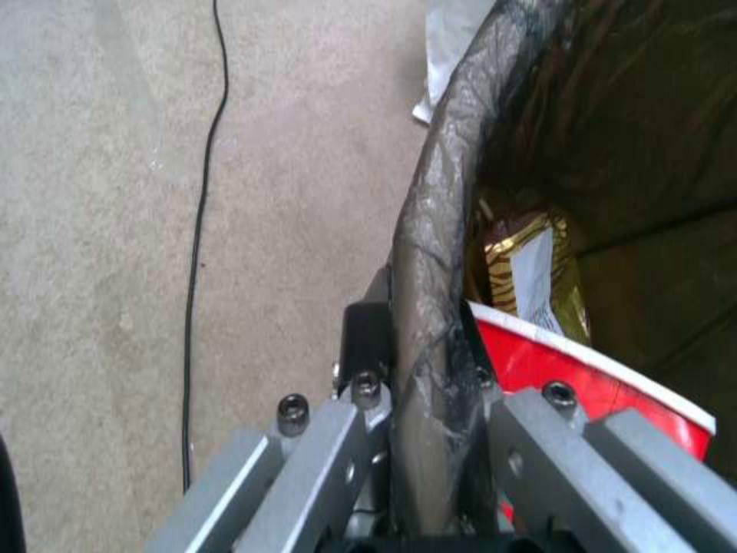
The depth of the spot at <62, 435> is 14.2 inches.
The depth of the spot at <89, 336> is 15.9 inches.
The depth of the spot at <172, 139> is 21.1 inches.
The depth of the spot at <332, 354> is 16.6 inches.
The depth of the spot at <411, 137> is 22.7 inches.
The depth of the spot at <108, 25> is 24.3 inches.
